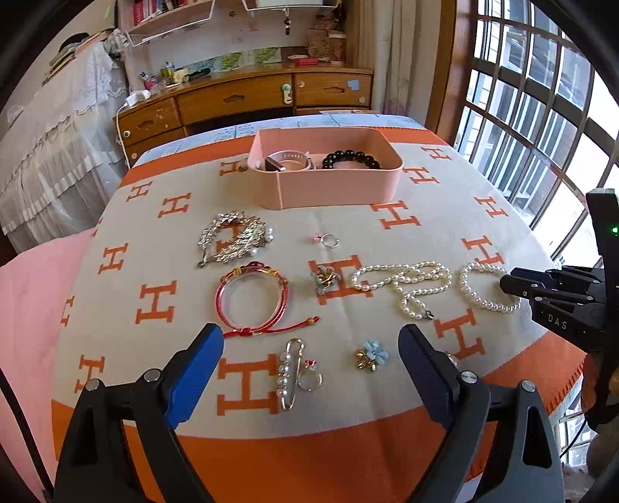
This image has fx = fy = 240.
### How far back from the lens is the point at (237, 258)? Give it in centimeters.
22 centimeters

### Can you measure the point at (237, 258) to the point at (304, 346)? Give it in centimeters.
10 centimeters

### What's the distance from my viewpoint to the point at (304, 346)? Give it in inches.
7 inches

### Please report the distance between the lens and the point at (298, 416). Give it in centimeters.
14 centimeters

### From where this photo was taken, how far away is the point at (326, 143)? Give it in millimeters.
320 millimeters

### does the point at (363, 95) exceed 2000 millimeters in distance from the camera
no

